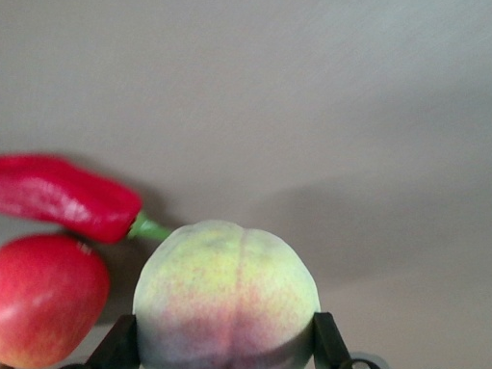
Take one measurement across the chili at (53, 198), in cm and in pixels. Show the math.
Real span ≈ 3.8 cm
Opposite edges: (47, 221), (65, 160)
Span in the image = √((65 - 47)² + (221 - 160)²) = 64 px
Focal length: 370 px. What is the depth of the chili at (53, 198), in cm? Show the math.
Depth = focal length · real span / span in the image = 370 · 3.8 / 64 = 22.0 cm
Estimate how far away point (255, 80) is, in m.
0.24
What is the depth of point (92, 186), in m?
0.22
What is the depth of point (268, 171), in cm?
25.2
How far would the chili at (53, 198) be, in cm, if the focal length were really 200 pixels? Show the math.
Depth = focal length · real span / span in the image = 200 · 3.8 / 64 = 11.9 cm
